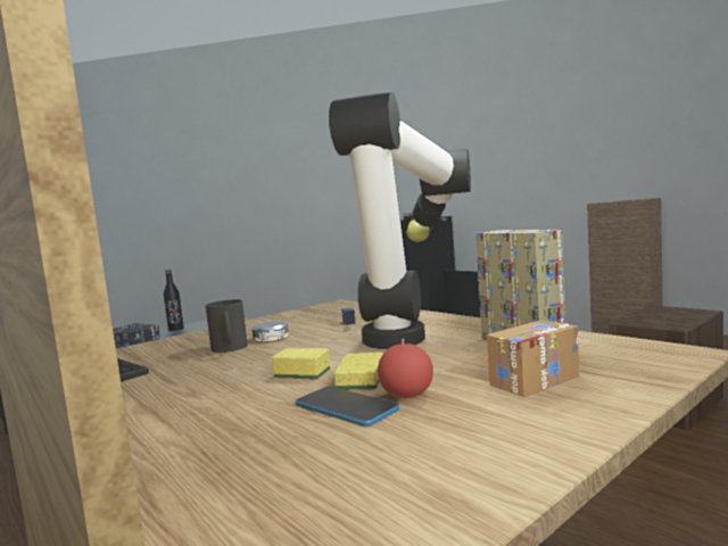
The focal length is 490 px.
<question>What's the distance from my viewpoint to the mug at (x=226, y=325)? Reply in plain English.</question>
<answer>From the viewpoint of this photo, the mug at (x=226, y=325) is 105 centimetres away.</answer>
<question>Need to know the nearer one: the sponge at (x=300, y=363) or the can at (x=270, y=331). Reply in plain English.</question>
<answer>Between the can at (x=270, y=331) and the sponge at (x=300, y=363), the nearer to the camera turns out to be the sponge.</answer>
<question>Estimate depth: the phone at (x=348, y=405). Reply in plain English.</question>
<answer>The camera sees the phone at (x=348, y=405) at a depth of 70 centimetres.</answer>
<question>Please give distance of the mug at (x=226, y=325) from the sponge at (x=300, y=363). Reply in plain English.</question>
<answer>Going straight from the mug at (x=226, y=325) to the sponge at (x=300, y=363) covers 27 centimetres.</answer>
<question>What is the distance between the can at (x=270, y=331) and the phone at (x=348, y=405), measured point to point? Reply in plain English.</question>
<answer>From the can at (x=270, y=331) to the phone at (x=348, y=405) it is 48 centimetres.</answer>
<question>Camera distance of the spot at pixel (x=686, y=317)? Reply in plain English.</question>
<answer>The estimated depth of the spot at pixel (x=686, y=317) from the camera is 240 centimetres.</answer>
